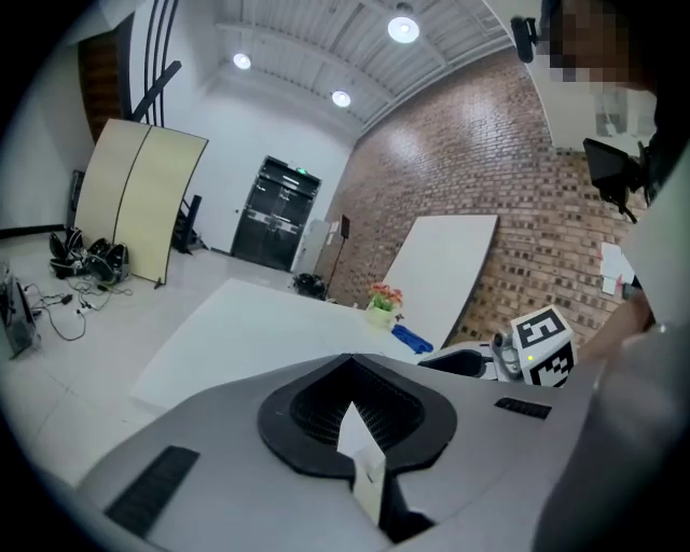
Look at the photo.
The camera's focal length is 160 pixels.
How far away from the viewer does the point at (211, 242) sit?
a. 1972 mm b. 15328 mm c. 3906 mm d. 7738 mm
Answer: c
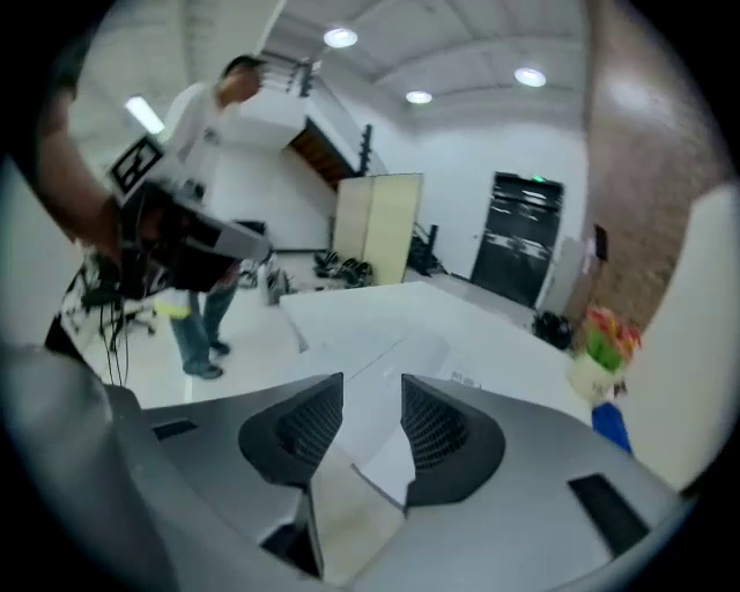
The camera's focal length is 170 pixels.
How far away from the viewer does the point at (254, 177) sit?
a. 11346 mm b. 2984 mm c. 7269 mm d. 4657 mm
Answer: b
